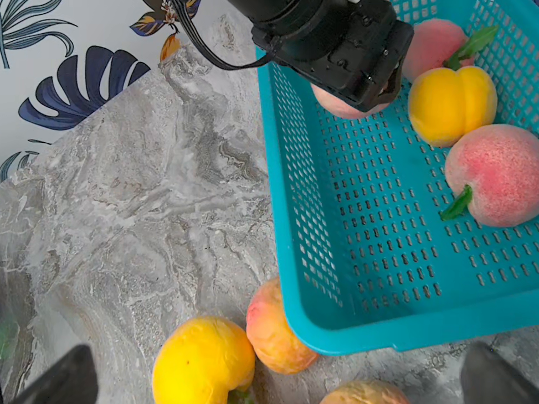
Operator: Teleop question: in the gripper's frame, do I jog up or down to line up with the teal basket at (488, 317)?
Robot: down
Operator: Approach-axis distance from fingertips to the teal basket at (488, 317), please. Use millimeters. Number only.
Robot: 87
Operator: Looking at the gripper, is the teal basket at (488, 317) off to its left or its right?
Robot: right
